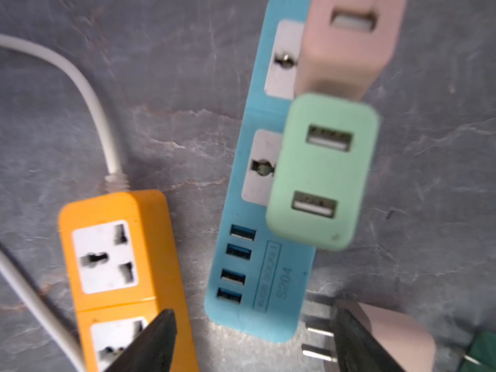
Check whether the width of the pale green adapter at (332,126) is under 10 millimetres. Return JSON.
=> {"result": false}
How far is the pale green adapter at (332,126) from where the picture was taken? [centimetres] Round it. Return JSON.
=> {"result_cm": 6}
